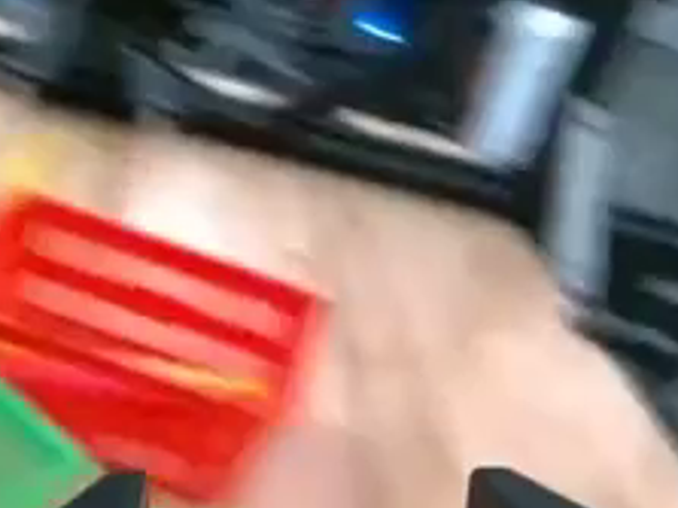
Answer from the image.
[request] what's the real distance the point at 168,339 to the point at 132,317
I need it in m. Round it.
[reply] Approximately 0.02 m
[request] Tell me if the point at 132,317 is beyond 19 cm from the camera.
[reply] Yes
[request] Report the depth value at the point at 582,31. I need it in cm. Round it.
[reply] Approximately 78 cm
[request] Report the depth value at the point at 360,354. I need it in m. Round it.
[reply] Approximately 0.54 m
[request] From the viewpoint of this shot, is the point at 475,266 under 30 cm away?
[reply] No
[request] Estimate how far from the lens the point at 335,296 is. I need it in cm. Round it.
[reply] Approximately 59 cm
